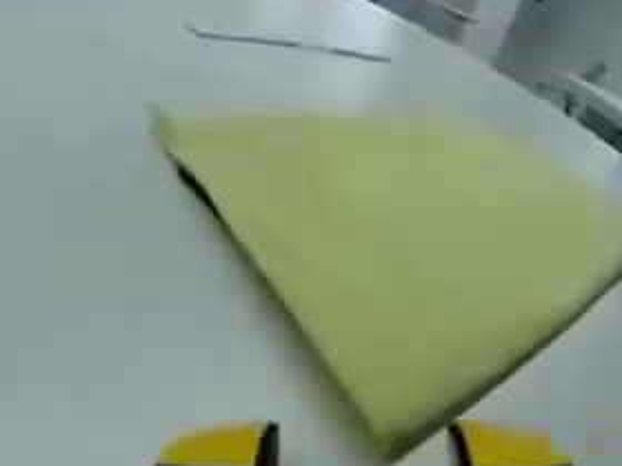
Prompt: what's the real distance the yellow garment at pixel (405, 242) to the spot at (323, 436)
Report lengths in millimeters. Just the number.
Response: 129

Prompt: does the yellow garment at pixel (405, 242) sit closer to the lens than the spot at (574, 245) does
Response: Yes

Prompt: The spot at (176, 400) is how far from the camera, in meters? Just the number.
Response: 0.138

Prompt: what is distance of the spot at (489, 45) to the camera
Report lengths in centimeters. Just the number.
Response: 443.3

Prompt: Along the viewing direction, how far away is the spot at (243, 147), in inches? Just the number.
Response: 10.6

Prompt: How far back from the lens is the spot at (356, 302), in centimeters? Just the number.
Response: 19.7

